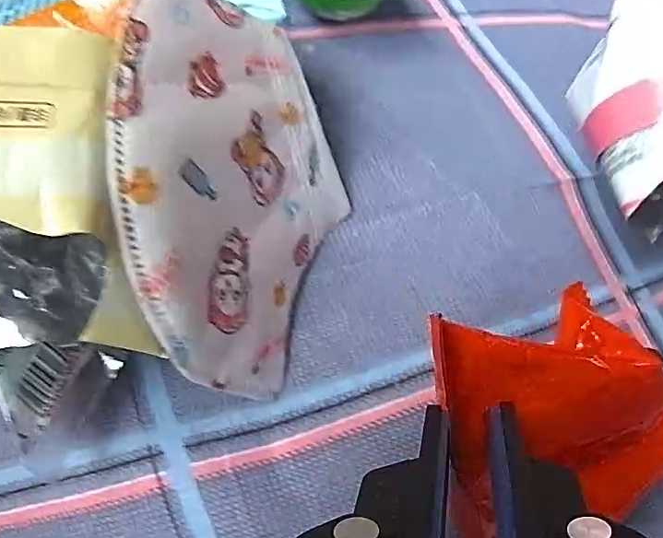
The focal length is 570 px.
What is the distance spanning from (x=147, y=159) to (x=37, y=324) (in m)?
0.044

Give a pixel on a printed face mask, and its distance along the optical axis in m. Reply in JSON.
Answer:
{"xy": [220, 199], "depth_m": 0.135}

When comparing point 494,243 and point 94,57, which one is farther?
point 494,243

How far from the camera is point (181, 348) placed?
126 millimetres

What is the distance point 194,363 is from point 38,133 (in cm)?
6.2

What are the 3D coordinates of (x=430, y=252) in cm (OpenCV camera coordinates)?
(3.3, -0.5, 18.7)

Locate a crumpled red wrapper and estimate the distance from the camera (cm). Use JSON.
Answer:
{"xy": [565, 386], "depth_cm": 11.7}

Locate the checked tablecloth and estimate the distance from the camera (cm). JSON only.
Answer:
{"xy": [463, 144], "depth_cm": 21.3}

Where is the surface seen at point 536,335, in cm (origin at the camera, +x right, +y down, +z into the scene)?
(6.7, 2.2, 17.7)

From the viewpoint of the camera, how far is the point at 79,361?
128mm

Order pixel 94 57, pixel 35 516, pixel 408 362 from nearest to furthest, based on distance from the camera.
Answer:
1. pixel 94 57
2. pixel 35 516
3. pixel 408 362

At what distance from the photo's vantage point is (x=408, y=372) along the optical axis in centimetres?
16.5

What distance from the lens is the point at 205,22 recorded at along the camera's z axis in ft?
0.419

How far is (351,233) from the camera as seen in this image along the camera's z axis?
187mm

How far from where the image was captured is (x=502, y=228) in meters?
0.196

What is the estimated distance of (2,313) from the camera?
0.114 meters

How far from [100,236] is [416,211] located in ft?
0.377

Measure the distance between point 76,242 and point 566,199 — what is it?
0.176 meters

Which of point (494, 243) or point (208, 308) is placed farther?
point (494, 243)

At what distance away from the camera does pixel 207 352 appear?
133mm
